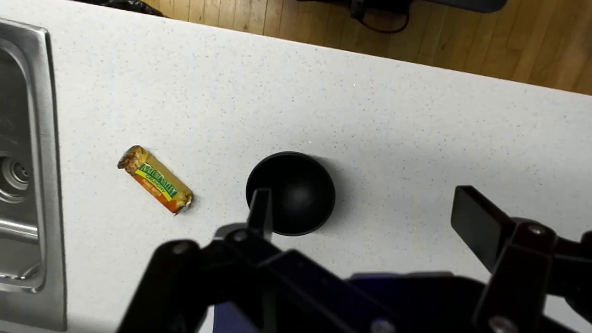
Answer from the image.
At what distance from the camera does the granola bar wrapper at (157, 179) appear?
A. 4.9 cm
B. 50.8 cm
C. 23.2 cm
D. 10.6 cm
B. 50.8 cm
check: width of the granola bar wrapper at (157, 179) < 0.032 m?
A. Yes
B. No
B. No
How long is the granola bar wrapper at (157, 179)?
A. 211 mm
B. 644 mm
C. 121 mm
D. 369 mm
C. 121 mm
